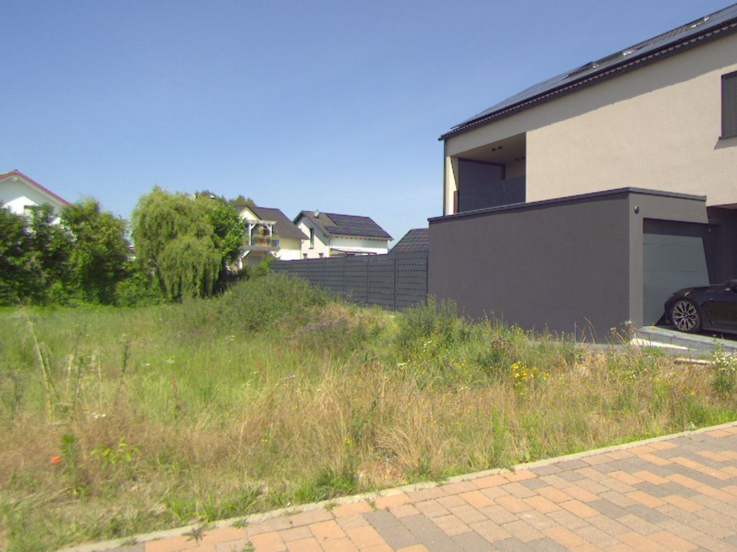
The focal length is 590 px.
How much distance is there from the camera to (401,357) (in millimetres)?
13811

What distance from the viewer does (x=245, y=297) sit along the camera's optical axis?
27287 millimetres

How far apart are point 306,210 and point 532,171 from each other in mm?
55360

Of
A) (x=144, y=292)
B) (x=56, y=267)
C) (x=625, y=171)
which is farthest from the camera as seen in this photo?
(x=144, y=292)

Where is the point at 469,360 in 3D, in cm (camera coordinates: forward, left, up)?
(1213, -209, -169)

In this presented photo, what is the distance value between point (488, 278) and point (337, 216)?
5824cm

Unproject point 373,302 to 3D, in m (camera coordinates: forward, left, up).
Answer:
(22.21, -0.21, -0.94)

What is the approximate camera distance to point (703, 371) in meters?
7.33

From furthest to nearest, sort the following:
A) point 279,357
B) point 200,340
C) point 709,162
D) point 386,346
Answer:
point 200,340
point 279,357
point 386,346
point 709,162

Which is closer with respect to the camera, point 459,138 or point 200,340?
point 200,340

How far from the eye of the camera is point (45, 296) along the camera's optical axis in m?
35.5

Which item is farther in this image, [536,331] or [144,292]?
[144,292]

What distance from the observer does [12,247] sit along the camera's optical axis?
3468cm

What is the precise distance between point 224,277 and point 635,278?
1295 inches

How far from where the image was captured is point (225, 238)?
38391mm

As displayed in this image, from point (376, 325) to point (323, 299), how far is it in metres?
6.09

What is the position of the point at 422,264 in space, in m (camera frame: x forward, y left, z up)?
(19.21, -1.79, 0.35)

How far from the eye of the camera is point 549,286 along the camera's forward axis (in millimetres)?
13583

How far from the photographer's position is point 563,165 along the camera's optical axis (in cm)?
1648

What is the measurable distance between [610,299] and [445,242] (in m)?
6.82

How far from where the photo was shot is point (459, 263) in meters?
17.3

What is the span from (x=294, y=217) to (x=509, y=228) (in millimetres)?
60130

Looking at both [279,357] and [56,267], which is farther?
[56,267]
